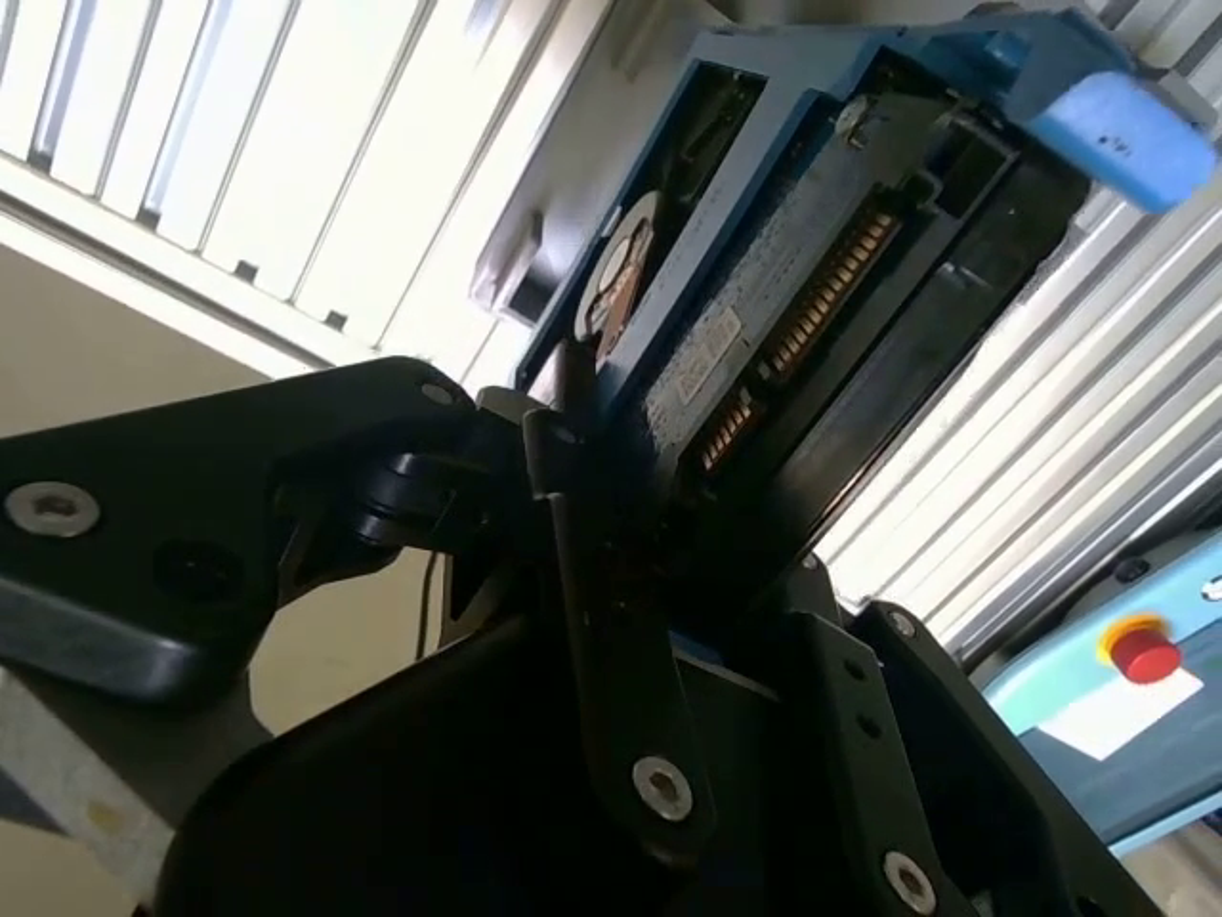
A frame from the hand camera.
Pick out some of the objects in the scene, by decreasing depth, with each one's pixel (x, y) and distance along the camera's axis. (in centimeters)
- light blue control panel: [1138, 763]; 46.5 cm
- red emergency stop button: [1144, 654]; 38.1 cm

